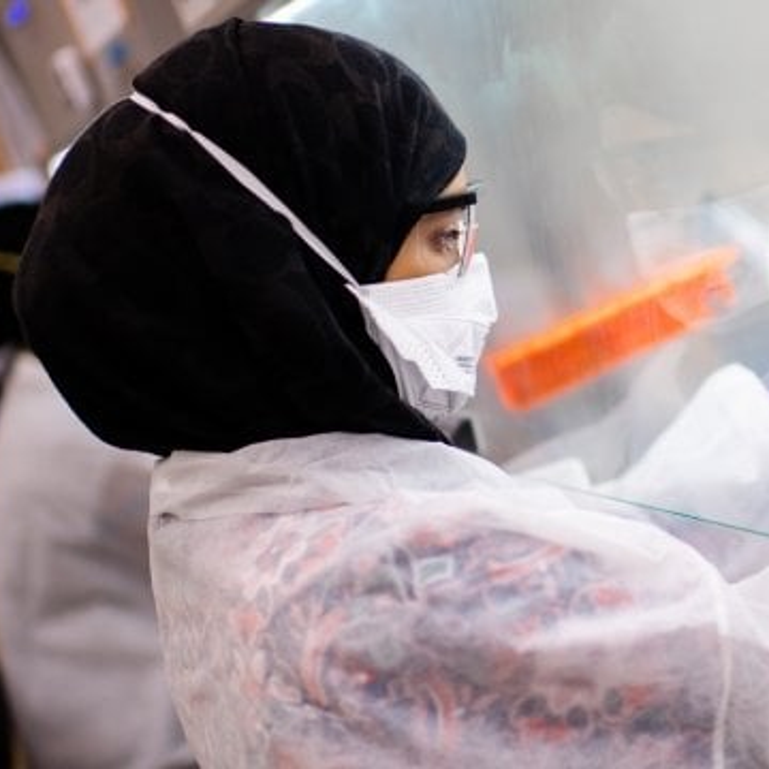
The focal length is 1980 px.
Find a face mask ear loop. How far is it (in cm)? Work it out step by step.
Pixel: (250, 184)
Endpoints: (133, 92), (359, 283)
Apparent size = sqrt((359 - 133)^2 + (283 - 92)^2) = 296 px
Real size: about 19.9 cm
Distance from the camera = focal length * real size / apparent size = 1980 * 19.9 / 296 = 133.1 cm
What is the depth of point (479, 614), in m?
1.276
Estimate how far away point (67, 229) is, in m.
1.347
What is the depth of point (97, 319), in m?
1.333
